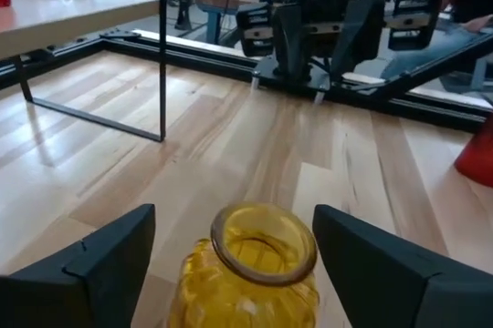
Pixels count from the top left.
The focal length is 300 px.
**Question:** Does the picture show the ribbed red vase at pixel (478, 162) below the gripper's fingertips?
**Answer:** No.

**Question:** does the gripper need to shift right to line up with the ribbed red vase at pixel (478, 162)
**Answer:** Yes

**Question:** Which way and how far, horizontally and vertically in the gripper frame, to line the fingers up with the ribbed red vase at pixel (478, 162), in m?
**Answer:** The gripper should go 0.294 meters right and 0.055 meters down.

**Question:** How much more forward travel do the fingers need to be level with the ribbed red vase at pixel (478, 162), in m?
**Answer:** About 0.220 meters along the axis.

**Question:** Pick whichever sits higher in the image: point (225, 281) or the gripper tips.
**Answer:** The gripper tips are higher in the image.

